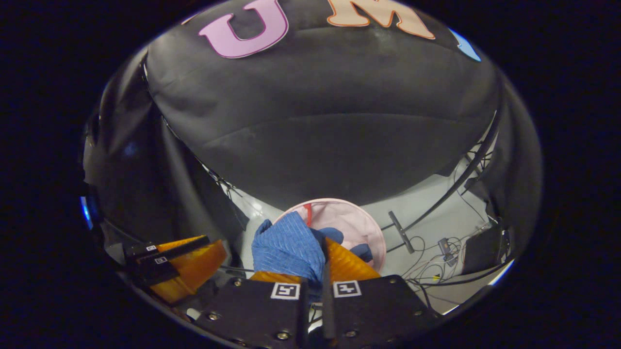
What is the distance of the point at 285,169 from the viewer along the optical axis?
0.655 meters

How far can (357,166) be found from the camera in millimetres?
620

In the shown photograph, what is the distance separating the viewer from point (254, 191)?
80.4 centimetres

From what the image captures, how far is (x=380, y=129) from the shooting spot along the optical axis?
45.8cm

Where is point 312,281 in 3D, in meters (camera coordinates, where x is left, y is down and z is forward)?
(-0.001, 0.077, 0.081)

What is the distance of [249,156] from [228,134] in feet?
0.441

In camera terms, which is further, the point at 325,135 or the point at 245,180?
the point at 245,180

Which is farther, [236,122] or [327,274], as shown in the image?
[236,122]

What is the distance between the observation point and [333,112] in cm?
42.9

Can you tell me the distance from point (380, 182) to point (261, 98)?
0.665 metres

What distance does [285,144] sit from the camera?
544mm

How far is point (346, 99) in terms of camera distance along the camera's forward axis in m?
0.387

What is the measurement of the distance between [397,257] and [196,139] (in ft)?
4.260

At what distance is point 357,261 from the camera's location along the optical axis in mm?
93

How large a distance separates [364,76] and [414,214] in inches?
38.70

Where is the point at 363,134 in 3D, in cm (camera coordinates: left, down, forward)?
(-17.2, -16.7, 48.3)

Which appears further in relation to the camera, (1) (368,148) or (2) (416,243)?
(2) (416,243)
